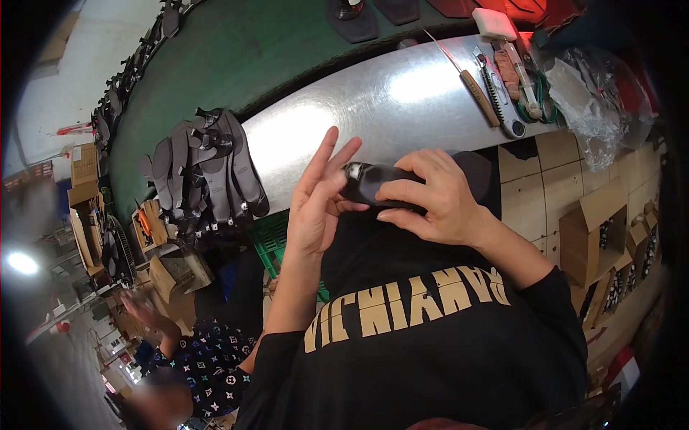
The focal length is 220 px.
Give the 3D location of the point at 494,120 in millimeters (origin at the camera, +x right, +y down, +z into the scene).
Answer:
(237, -147, 253)

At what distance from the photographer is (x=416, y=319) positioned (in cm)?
19.2

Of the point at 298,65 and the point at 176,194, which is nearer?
the point at 298,65

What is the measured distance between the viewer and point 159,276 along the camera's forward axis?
63.2cm

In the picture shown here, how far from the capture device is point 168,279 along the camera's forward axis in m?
0.621

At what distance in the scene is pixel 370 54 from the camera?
0.978 ft

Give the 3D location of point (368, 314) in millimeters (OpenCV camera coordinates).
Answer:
(29, 102, 210)

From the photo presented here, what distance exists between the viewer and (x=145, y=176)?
0.583 m

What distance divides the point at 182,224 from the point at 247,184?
18.7 centimetres

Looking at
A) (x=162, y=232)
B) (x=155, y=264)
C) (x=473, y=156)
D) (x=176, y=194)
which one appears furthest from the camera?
(x=155, y=264)

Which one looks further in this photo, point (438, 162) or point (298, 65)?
point (298, 65)

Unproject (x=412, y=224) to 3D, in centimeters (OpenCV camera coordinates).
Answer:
(7.9, 1.0, 23.3)

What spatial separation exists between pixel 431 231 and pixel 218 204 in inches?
15.73

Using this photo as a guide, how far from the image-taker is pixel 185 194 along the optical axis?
418mm

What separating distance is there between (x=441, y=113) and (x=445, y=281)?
0.248 metres

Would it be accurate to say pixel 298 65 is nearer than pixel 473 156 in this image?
No

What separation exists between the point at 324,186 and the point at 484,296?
0.204m

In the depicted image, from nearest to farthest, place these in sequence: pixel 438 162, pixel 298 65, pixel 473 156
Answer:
pixel 438 162
pixel 473 156
pixel 298 65

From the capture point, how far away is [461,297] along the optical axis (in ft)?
0.607

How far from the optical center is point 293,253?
10.21 inches

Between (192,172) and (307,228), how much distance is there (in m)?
0.360

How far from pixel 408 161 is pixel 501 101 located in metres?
0.213

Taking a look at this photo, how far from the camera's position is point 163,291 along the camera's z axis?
642 mm
